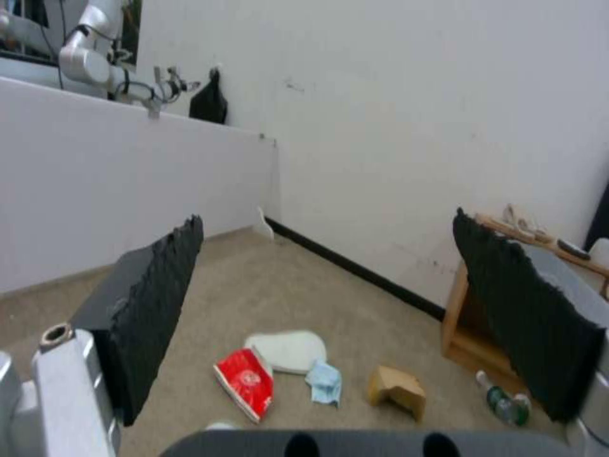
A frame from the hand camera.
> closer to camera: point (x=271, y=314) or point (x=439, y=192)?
Going with point (x=271, y=314).
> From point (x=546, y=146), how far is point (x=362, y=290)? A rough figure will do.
Straight line: 3 ft.
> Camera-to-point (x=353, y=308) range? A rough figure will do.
It's 4 ft away.
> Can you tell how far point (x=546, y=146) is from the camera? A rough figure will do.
The camera is 4 ft from point (x=546, y=146).
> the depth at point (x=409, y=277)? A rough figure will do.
Roughly 5 ft.
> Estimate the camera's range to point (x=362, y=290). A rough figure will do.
Approximately 5 ft.
